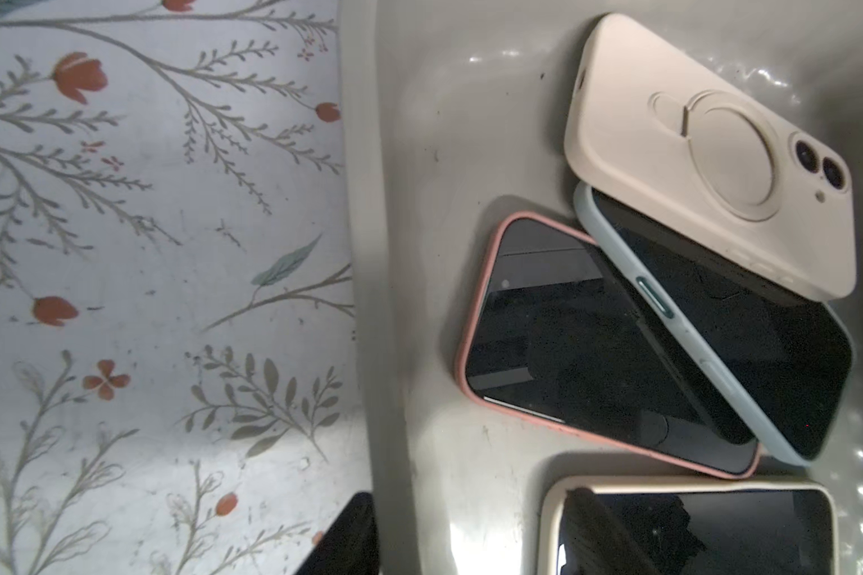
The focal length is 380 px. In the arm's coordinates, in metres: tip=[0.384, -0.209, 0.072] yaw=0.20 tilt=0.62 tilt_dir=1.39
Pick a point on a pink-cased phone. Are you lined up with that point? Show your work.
Pink-cased phone: at (583, 237)
Spot straight below the gripper: (435, 451)
Offset right in the picture ≈ 0.058 m
Offset up in the picture ≈ 0.078 m
Picture right, in the arm's axes = (cos(yaw), sin(yaw)) = (cos(0.20), sin(0.20)) = (0.980, 0.199)
Picture up, in the arm's axes = (-sin(yaw), cos(yaw)) = (-0.199, 0.980)
Move = offset right · picture right + offset up · picture up = 0.058 · (0.980, 0.199) + 0.078 · (-0.199, 0.980) = (0.041, 0.088) m
Goal = tip + move = (0.384, -0.209) + (0.041, 0.088) = (0.425, -0.121) m
Distance to move = √(0.041² + 0.088²) = 0.097 m
Lined up (within 0.02 m)? 0.097 ≥ 0.02, so no
